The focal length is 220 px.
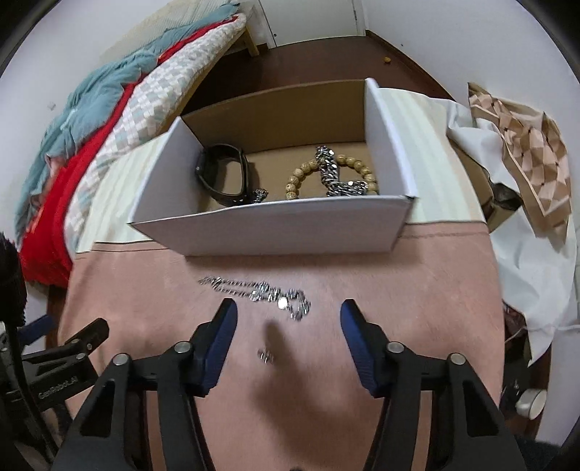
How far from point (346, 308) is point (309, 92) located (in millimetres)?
164

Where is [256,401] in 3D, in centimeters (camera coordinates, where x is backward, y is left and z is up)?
(-13.2, 2.3, -11.2)

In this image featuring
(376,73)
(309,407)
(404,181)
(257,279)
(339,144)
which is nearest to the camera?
(404,181)

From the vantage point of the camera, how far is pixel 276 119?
18.0 centimetres

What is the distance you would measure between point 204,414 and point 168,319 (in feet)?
0.296

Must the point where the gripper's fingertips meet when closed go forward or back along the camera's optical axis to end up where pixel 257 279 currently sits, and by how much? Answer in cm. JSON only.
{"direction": "forward", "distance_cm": 3.9}

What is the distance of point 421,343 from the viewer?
0.121 meters

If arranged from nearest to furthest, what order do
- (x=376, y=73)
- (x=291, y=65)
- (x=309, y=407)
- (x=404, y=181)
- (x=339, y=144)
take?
1. (x=404, y=181)
2. (x=309, y=407)
3. (x=339, y=144)
4. (x=376, y=73)
5. (x=291, y=65)

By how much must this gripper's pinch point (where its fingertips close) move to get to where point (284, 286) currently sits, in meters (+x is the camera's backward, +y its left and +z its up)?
(-0.032, 0.004, 0.007)

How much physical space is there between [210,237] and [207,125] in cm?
12.2

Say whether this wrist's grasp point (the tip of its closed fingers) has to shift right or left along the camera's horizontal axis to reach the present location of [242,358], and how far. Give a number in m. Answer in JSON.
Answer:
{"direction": "left", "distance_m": 0.035}

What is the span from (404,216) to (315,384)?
119mm

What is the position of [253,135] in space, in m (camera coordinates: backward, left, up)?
(-0.199, 0.034, 0.109)

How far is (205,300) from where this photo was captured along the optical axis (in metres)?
0.172

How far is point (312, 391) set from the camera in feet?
0.418

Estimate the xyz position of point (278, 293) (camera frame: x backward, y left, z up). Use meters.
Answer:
(-0.160, 0.007, -0.034)

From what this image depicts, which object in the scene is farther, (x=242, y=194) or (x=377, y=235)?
(x=242, y=194)

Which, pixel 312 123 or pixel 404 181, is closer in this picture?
pixel 404 181

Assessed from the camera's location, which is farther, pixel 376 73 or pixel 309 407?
pixel 376 73

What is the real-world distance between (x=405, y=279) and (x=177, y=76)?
2.619ft

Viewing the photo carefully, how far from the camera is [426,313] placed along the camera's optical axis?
128 millimetres

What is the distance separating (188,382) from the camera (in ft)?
0.199

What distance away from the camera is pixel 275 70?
120.2cm

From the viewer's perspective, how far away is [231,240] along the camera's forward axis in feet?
0.481

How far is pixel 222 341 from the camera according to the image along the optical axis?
9.0 cm

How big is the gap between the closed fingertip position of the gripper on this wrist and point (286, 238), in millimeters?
43

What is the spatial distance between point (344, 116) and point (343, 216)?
120mm
